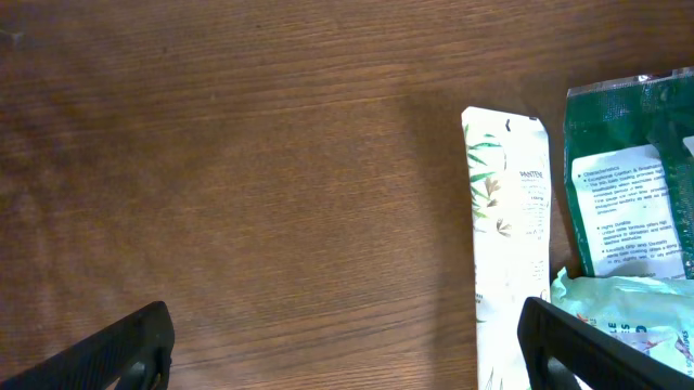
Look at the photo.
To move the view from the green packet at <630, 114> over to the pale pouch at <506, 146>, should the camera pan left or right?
left
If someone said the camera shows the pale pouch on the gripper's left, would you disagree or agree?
disagree
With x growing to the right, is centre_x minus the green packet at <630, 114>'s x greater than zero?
no
